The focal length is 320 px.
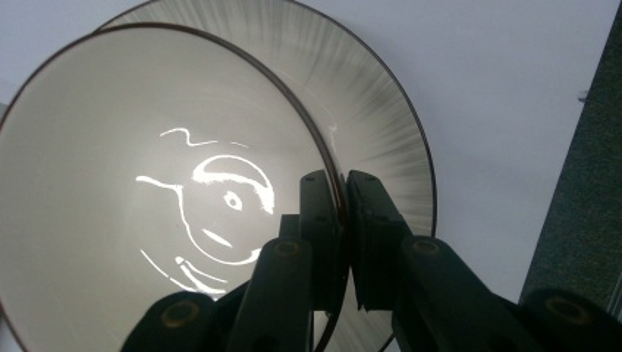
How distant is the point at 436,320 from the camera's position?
52mm

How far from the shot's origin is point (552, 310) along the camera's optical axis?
54mm

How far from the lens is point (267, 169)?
0.465ft

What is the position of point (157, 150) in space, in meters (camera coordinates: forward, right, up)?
(0.149, -0.072, 0.012)

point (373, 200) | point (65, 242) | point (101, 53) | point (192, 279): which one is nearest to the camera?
point (373, 200)

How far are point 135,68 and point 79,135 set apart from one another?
0.137ft

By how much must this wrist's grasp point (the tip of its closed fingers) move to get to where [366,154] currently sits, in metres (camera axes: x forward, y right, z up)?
(0.016, 0.014, 0.015)

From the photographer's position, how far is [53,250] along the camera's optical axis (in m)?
0.14

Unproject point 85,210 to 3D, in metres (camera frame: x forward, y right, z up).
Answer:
(0.144, -0.102, -0.016)

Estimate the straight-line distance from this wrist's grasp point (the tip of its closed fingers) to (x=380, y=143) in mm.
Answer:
30

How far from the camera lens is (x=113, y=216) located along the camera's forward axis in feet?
0.49

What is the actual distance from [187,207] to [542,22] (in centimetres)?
19.3

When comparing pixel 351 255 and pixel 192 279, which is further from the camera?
pixel 192 279

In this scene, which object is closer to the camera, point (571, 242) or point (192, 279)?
point (192, 279)

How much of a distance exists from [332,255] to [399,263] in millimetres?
15

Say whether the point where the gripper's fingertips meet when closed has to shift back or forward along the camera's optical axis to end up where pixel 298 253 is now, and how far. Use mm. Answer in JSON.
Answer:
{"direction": "back", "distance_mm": 45}

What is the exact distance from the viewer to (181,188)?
0.15 m

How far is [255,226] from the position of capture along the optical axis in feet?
0.50

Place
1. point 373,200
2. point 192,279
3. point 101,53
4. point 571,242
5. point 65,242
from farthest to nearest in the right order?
point 571,242 > point 192,279 > point 65,242 > point 101,53 > point 373,200

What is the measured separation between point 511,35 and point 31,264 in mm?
239

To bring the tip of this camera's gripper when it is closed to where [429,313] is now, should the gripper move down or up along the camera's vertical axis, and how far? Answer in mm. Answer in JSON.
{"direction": "down", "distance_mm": 17}

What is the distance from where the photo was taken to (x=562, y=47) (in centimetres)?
15.1

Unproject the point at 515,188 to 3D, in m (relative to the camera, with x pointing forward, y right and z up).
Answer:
(0.153, 0.099, -0.006)

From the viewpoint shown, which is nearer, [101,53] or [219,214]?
[101,53]

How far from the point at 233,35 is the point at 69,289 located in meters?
0.13

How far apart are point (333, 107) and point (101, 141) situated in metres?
0.10

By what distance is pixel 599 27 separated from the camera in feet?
0.49
